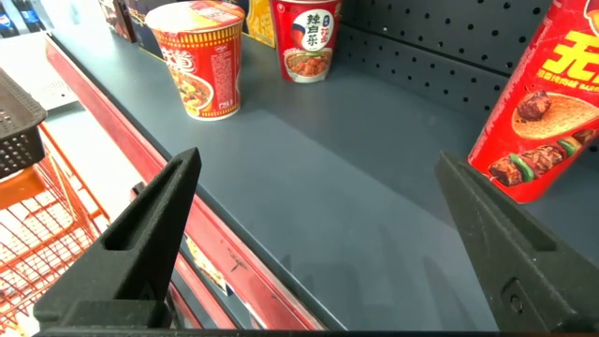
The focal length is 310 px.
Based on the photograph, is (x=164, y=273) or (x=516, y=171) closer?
(x=164, y=273)

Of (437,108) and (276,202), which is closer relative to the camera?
(276,202)

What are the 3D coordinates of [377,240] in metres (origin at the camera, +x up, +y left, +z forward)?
(-0.060, -0.065, 0.253)

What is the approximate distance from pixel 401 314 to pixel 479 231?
0.482 ft

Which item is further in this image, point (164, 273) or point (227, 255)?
point (227, 255)

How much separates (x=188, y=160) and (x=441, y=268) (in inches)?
8.37

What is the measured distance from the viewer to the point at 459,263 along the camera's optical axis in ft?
0.79

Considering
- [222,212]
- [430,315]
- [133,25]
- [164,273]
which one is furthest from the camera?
[133,25]

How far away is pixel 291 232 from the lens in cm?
25.7

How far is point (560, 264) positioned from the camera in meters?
0.07

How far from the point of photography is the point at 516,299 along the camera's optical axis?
0.08 m

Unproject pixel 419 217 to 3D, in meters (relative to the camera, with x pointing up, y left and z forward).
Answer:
(-0.044, -0.106, 0.269)

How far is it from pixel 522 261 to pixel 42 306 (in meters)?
0.11

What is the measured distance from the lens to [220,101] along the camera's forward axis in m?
0.36

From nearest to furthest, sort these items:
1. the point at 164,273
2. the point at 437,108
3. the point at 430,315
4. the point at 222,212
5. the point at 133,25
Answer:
the point at 164,273 → the point at 430,315 → the point at 222,212 → the point at 437,108 → the point at 133,25

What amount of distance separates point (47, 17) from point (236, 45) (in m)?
1.76

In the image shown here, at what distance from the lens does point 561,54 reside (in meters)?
0.20

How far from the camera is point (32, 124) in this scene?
454mm

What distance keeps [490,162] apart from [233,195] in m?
0.24

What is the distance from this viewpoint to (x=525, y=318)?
7.4 cm

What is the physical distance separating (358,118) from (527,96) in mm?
169

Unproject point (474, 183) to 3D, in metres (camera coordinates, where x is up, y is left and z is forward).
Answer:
(-0.005, -0.059, 0.103)

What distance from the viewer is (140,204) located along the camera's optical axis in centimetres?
8.9
